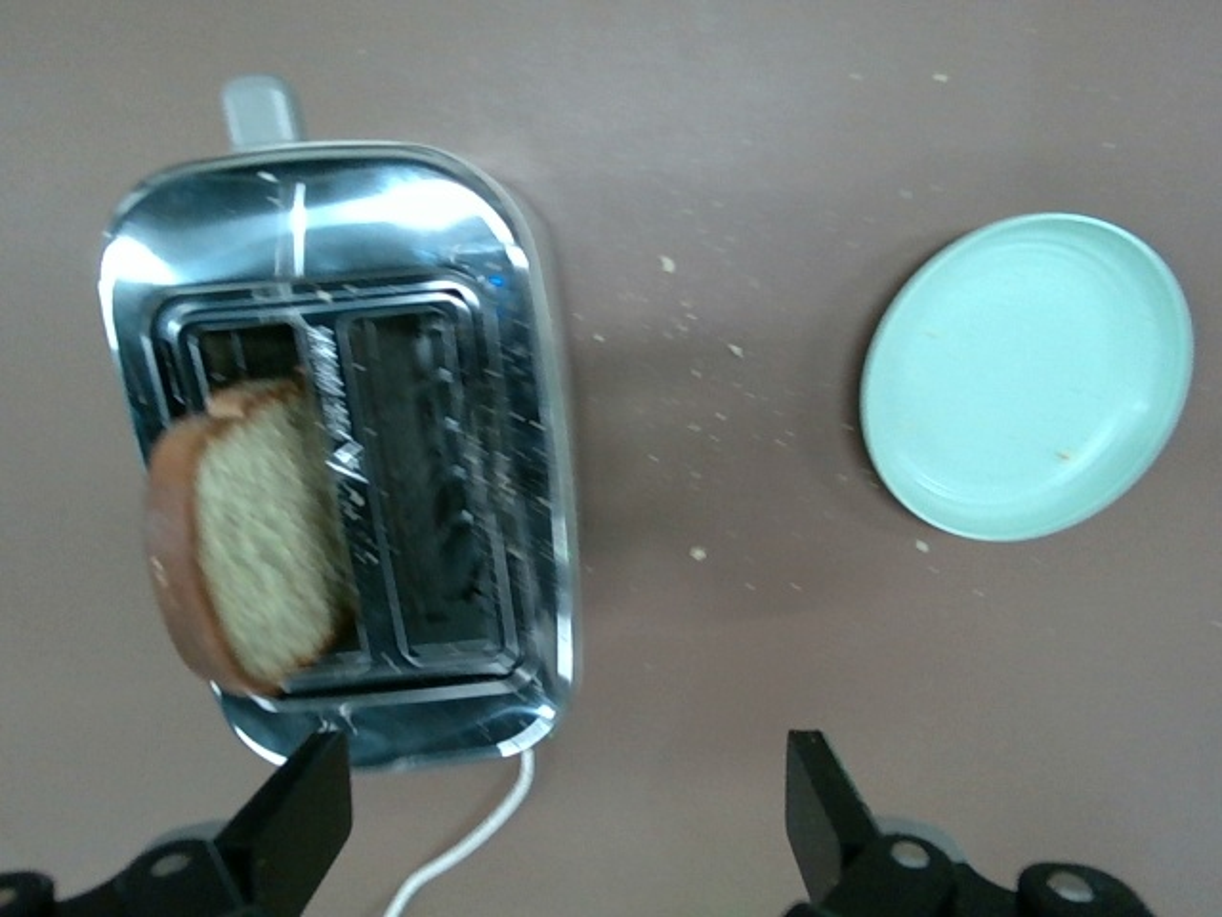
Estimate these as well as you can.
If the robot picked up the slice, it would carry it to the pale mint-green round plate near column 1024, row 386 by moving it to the right in the frame.
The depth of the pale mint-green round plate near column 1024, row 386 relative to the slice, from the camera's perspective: farther.
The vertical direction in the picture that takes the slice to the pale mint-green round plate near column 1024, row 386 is up.
